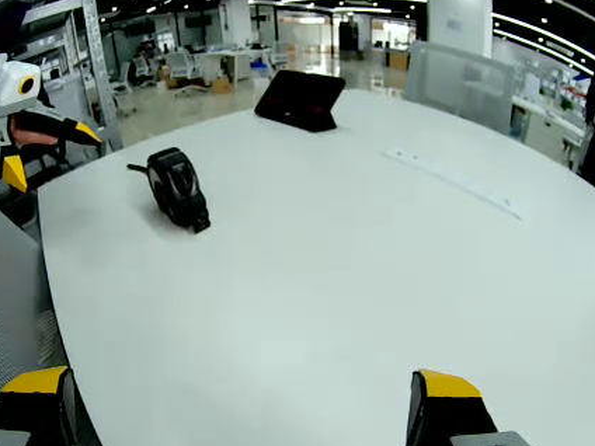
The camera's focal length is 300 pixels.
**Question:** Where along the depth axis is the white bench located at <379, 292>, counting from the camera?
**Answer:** It's 0.9 ft away.

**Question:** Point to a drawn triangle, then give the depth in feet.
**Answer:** This image doesn't seem to have a drawn triangle in it.

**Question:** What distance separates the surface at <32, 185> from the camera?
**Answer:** Looks like 2.4 ft.

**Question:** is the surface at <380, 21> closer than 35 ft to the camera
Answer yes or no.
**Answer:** Yes

